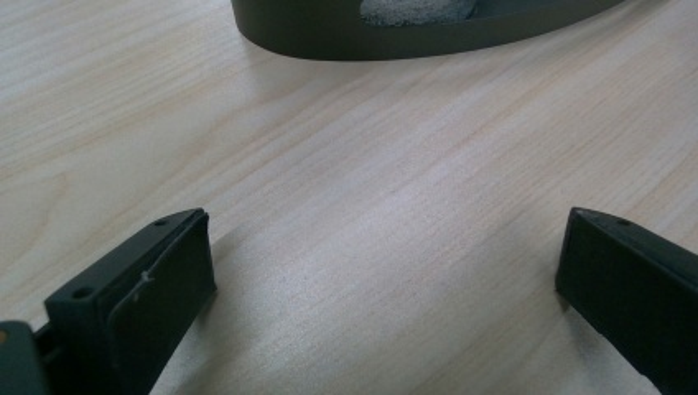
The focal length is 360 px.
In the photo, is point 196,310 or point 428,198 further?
point 428,198

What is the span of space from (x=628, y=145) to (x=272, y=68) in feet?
0.401

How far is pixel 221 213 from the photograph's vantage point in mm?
104

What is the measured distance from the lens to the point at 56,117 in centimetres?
11.7

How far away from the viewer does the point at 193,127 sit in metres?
0.116

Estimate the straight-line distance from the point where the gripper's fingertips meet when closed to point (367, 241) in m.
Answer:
0.013

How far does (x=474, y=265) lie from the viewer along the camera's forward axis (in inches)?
3.91

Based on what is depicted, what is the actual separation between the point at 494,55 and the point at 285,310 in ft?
0.373

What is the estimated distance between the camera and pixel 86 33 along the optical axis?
13.3cm

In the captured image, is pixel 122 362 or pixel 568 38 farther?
pixel 568 38

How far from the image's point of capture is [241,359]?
0.089 meters

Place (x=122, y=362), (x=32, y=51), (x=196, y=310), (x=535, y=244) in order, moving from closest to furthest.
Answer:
(x=122, y=362), (x=196, y=310), (x=535, y=244), (x=32, y=51)

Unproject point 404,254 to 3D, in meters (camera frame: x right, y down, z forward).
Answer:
(0.015, 0.016, 0.100)

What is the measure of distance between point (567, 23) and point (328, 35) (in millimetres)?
92

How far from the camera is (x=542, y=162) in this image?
0.370ft

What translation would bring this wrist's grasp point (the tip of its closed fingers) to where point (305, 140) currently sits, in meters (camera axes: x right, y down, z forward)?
(-0.024, -0.026, 0.001)

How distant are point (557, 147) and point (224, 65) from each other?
4.59 inches

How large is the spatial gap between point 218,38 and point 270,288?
3.74 inches

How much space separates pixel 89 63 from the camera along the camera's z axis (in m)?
0.127

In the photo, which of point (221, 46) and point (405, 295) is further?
point (221, 46)

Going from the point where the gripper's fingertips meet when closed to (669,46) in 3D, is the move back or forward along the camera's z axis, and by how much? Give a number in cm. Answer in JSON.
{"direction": "forward", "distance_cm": 1.9}

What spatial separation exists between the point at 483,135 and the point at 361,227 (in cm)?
5.1

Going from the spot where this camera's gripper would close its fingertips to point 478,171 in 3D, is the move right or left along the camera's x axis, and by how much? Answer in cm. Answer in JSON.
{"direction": "right", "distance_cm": 3.1}

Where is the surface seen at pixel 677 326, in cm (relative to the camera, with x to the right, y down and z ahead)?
(5.5, 2.2, 6.0)

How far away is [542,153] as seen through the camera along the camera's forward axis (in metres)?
0.114

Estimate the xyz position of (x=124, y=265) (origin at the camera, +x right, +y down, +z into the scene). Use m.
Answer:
(-0.039, 0.012, 0.062)

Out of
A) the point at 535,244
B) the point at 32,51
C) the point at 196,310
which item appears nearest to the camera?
the point at 196,310
